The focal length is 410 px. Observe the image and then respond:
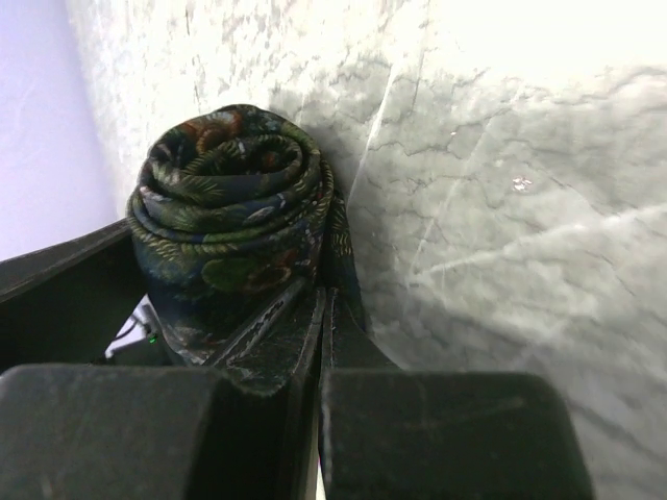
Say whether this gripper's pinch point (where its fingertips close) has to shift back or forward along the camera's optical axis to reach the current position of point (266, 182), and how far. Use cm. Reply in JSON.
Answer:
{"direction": "back", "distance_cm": 2.8}

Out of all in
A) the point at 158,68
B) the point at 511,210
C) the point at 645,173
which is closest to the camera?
the point at 645,173

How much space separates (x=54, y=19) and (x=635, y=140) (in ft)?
2.517

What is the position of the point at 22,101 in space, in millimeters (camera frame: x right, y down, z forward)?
(-472, -217, 600)

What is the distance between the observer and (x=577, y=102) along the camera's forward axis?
0.258ft

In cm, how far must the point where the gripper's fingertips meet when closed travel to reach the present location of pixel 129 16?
31.3

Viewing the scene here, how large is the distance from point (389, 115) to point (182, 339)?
99 millimetres

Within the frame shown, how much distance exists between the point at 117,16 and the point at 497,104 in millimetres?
389

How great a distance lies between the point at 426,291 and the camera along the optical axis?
0.412ft

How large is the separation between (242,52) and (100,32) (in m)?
0.354

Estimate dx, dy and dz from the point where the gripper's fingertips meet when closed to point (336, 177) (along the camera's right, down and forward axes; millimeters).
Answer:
(3, -44, 0)

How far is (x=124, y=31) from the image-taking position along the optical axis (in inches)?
13.65

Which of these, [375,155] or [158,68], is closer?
[375,155]

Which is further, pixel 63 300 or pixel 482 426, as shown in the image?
pixel 63 300

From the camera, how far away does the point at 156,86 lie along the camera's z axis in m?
0.308

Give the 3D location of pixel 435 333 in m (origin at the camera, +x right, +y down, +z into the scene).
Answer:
(0.029, 0.027, 0.127)

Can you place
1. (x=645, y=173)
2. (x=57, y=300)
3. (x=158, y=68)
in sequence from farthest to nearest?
(x=158, y=68)
(x=57, y=300)
(x=645, y=173)

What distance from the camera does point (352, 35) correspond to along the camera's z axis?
0.124 metres

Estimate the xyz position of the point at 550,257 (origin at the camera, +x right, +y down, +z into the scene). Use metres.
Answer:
(0.047, 0.002, 0.091)

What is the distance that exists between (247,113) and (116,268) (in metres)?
0.071

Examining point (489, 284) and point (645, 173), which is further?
point (489, 284)

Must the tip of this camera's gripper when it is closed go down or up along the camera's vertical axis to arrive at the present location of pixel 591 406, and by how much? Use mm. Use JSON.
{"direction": "down", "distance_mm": 17}

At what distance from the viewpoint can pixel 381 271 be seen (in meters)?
0.141

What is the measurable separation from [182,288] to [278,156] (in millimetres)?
51

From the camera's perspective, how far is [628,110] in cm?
7.2

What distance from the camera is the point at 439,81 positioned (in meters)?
0.103

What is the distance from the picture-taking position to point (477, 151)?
3.90 inches
